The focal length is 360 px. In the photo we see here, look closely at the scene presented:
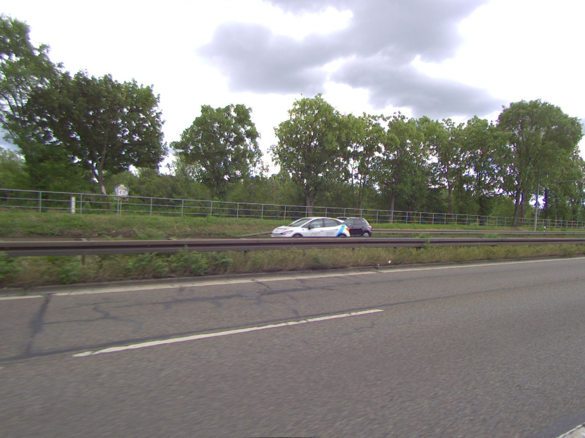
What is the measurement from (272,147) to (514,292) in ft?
91.0

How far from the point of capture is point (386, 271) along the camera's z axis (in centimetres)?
1031

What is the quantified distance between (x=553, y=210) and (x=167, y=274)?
244ft

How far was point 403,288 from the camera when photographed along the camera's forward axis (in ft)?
26.1

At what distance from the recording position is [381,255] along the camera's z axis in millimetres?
12016

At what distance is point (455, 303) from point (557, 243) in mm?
15333

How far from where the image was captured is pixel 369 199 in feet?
159

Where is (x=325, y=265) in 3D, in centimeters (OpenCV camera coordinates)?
(94, 128, 1041)

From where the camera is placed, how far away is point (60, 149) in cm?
2363

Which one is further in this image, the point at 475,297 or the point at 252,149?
the point at 252,149

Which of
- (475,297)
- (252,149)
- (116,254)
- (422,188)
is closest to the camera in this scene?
(475,297)

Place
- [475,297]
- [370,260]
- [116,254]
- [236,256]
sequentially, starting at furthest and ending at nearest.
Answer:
[370,260] > [236,256] > [116,254] > [475,297]

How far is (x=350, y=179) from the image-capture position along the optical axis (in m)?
39.2

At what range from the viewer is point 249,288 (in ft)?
24.8

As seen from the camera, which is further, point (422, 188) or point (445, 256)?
point (422, 188)

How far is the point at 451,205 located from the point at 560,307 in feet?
171

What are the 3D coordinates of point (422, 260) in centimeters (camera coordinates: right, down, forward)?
(453, 140, 1267)

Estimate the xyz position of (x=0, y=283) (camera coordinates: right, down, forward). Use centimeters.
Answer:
(-543, 116, 656)

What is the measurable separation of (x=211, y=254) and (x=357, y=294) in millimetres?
4219

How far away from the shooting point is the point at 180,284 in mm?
7726

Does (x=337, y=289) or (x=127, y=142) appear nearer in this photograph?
(x=337, y=289)

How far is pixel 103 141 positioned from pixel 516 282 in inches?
1030

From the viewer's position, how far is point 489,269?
11.4 meters
